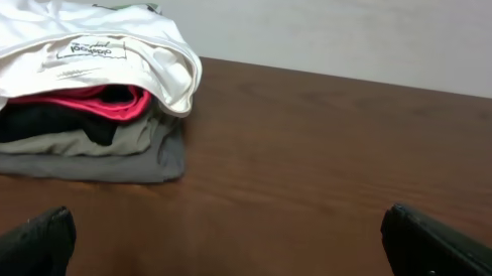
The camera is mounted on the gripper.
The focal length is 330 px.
Which direction and how far sideways to align the fingertips with the cloth at pixel (29, 46)?
(a) 169 millimetres right
(b) 169 millimetres left
b
From this vantage point, how far off is the cloth at pixel (29, 46)?
(a) 274 millimetres
(b) 130 millimetres
a
